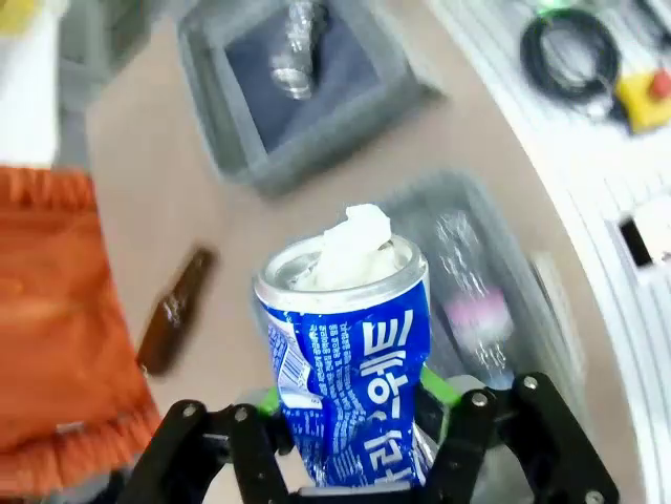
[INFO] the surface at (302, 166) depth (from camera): 39 centimeters
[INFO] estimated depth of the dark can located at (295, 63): 42 centimeters
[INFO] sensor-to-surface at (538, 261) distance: 34 centimeters
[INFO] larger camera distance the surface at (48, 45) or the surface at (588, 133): The surface at (48, 45)
